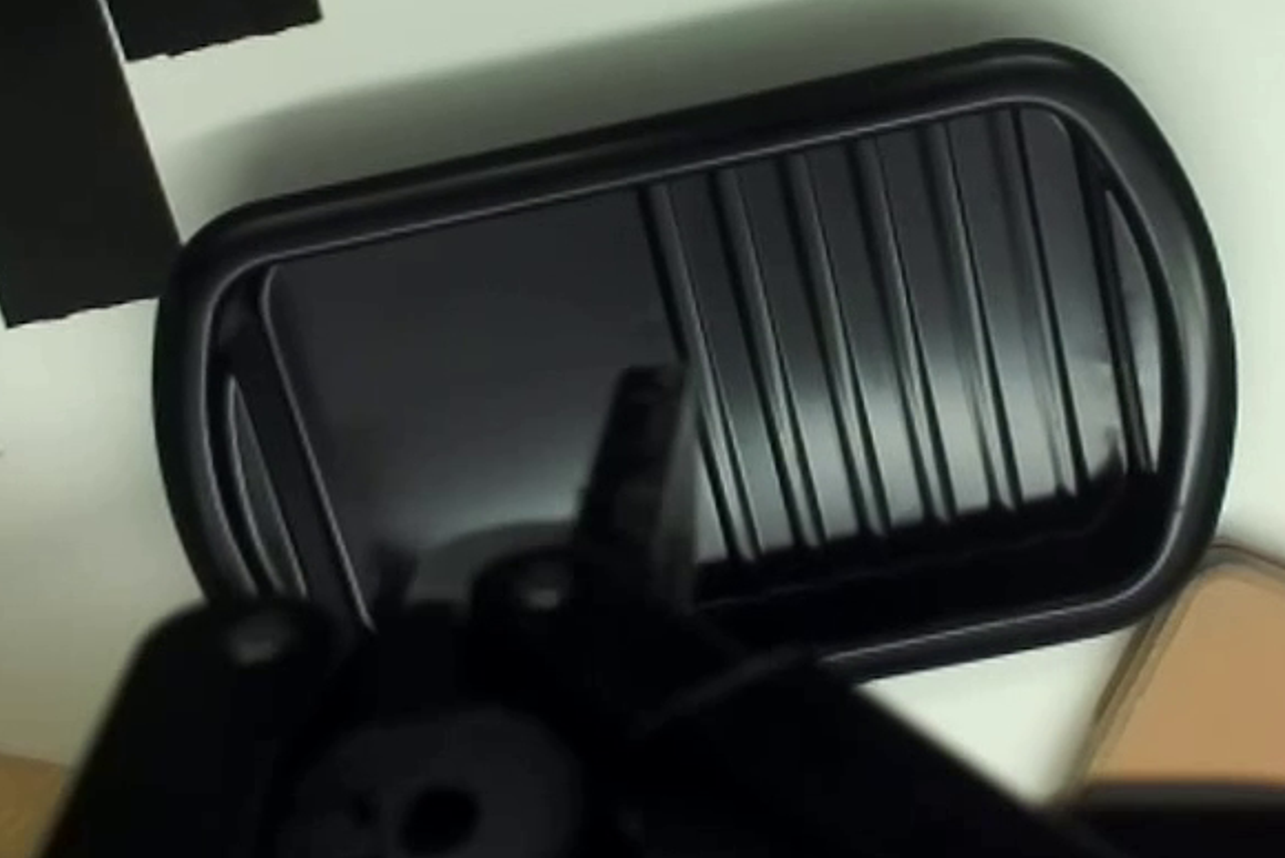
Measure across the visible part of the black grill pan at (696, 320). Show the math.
Real span ≈ 25.6 cm
Opposite edges: (172, 515), (1228, 304)
Apparent span = √((1228 − 172)² + (515 − 304)²) = 1077 px
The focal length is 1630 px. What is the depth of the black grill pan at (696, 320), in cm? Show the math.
Distance from the camera = focal length × real span ÷ apparent span = 1630 × 25.6 ÷ 1077 = 38.7 cm
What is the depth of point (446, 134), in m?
0.398
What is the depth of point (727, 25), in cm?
39.2
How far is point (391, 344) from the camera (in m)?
0.409
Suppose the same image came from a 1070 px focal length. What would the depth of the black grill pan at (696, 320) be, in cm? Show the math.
Distance from the camera = focal length × real span ÷ apparent span = 1070 × 25.6 ÷ 1077 = 25.4 cm
